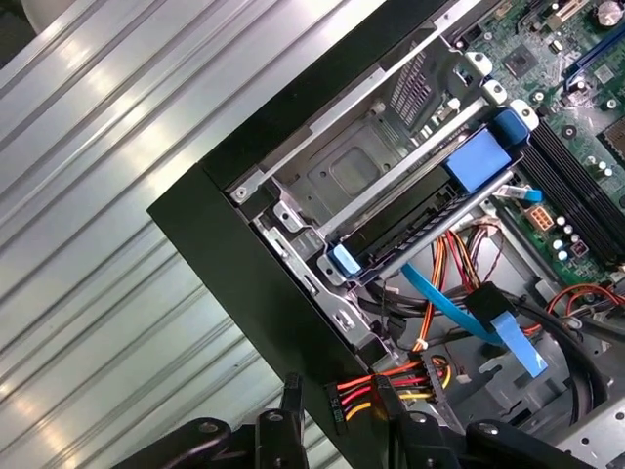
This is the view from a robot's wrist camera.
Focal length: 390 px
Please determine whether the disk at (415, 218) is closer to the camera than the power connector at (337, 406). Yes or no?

no

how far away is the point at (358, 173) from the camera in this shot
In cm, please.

Looks like 35.3 centimeters.

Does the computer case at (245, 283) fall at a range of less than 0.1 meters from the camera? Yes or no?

no

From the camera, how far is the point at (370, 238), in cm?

It's roughly 20.2 centimeters from the lens.

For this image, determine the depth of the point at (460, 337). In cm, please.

It's roughly 34.7 centimeters from the lens.

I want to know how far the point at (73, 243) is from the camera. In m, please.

I'd estimate 0.383 meters.

